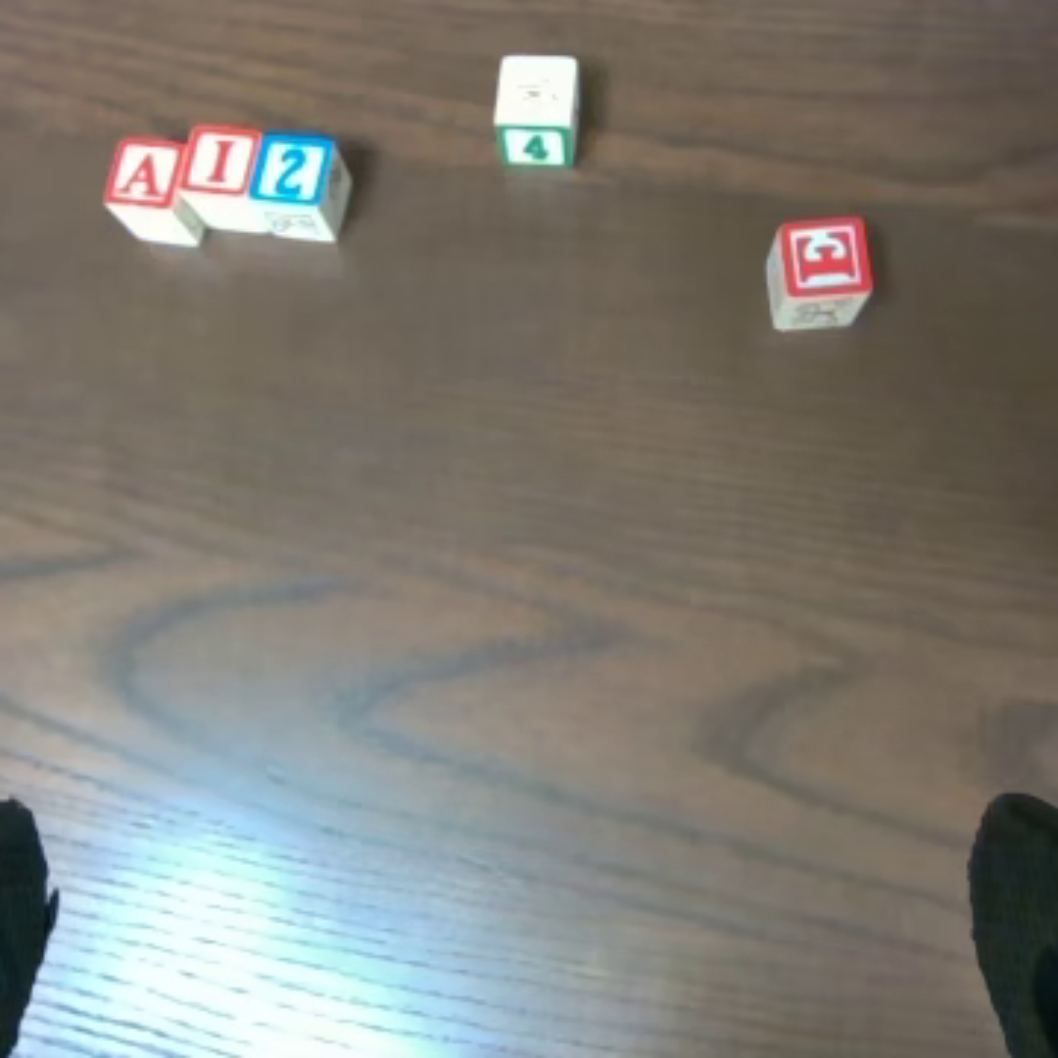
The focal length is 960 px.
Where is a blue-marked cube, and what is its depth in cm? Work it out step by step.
Pixel: (304, 180)
Opposite edges: (290, 235), (313, 135)
Size in pixels = √((313 − 290)² + (235 − 135)²) = 103 px
True size ≈ 4.0 cm
Depth = focal length × true size / size in pixels = 960 × 4.0 / 103 = 37.3 cm
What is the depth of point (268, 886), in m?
0.350
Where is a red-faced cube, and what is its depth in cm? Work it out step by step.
Pixel: (160, 218)
Opposite edges: (154, 139), (154, 242)
Size in pixels = 242 − 139 = 103 px
True size ≈ 4.0 cm
Depth = focal length × true size / size in pixels = 960 × 4.0 / 103 = 37.3 cm
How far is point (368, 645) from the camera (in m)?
0.363
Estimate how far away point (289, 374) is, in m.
0.388
